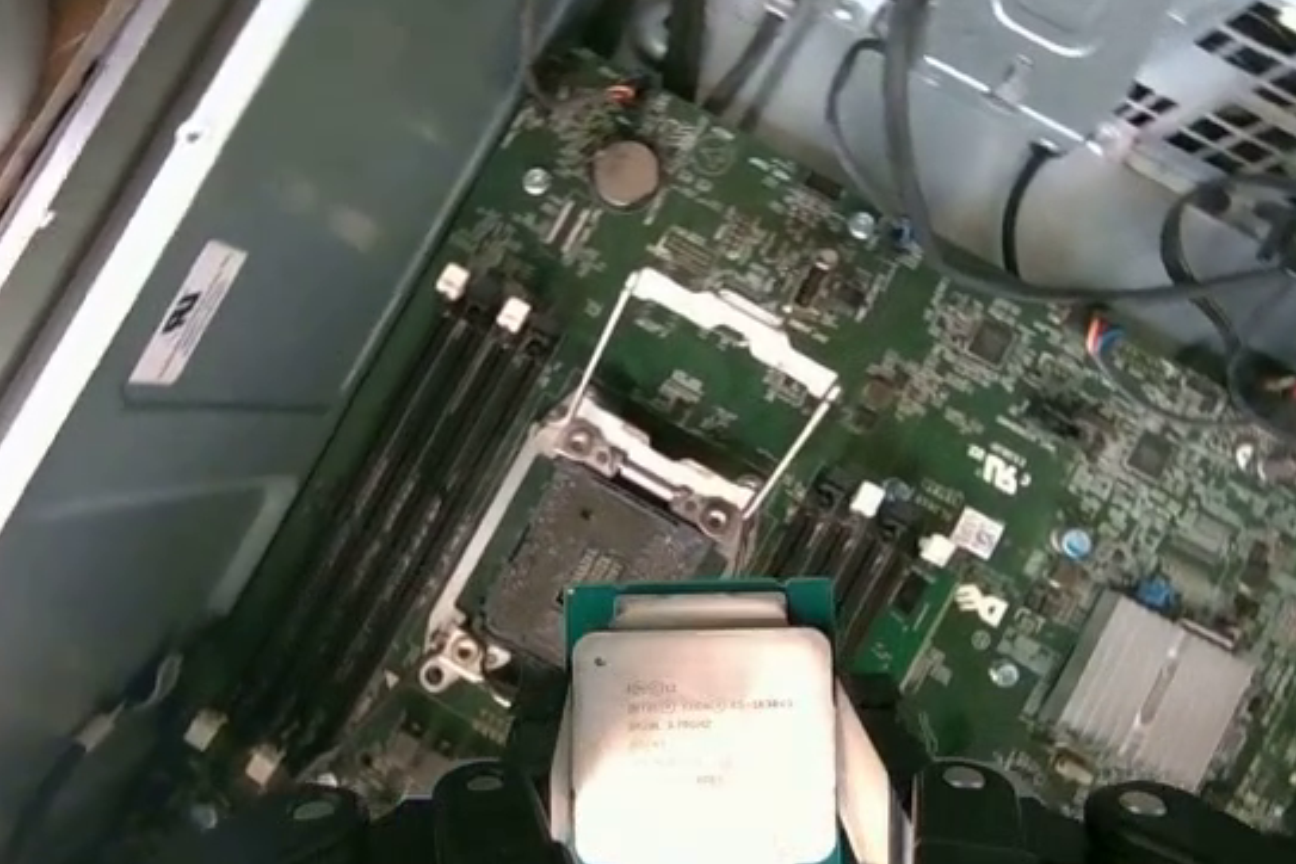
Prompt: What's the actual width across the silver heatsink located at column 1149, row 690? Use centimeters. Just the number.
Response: 4.7

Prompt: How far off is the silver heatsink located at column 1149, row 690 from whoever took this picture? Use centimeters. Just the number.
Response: 26.9

